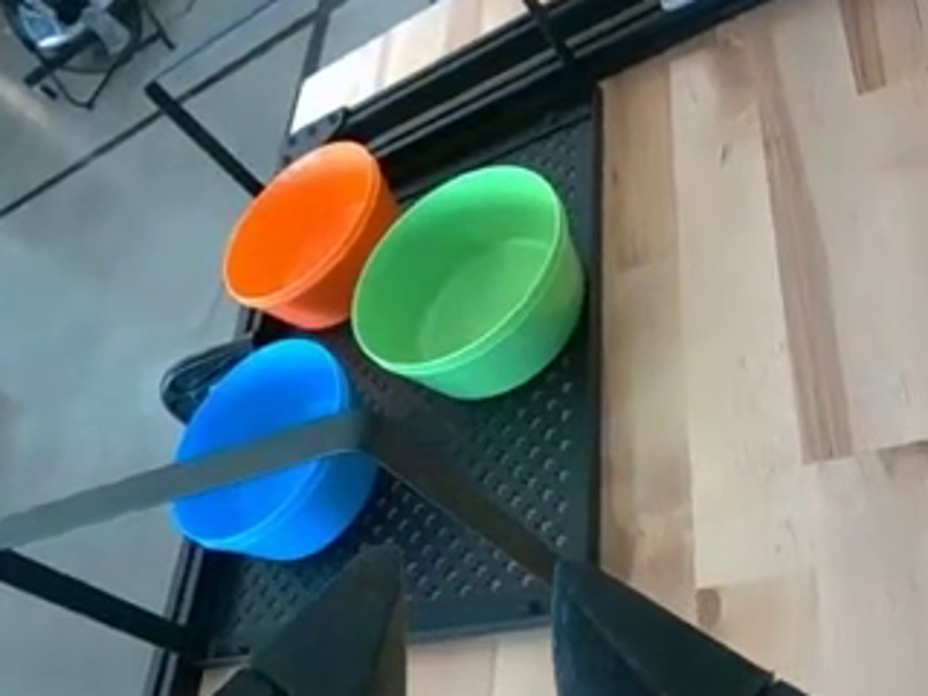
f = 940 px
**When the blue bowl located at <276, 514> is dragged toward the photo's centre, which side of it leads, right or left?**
Right

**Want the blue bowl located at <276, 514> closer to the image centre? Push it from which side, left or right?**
Left

